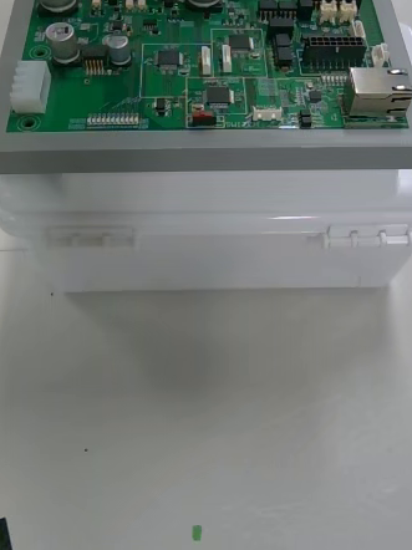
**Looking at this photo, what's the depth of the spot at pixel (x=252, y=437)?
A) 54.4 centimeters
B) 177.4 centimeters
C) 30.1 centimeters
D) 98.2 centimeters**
C)

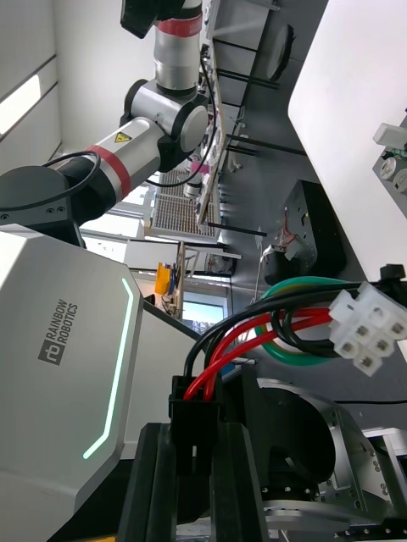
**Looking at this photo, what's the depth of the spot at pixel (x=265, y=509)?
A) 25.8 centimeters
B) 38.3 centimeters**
B)

